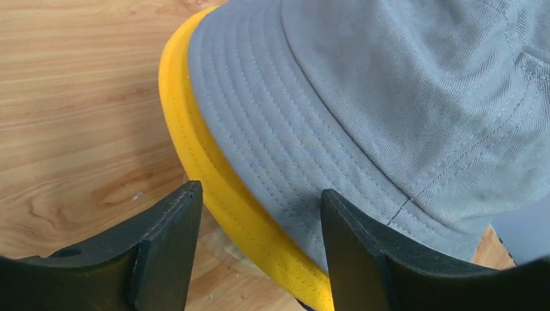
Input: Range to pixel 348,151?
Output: Depth: 148 mm.
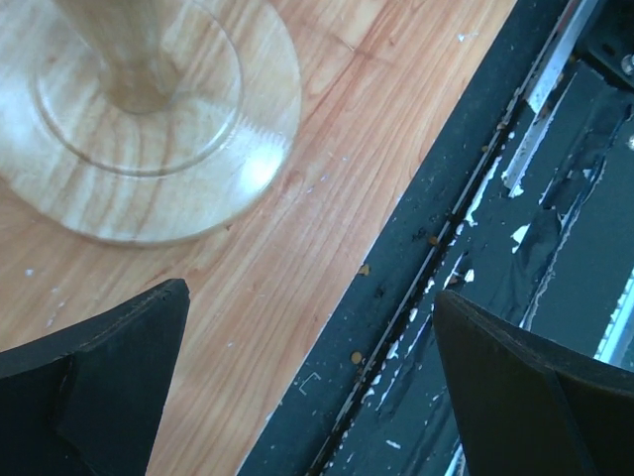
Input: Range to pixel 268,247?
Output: Depth: 229 mm.
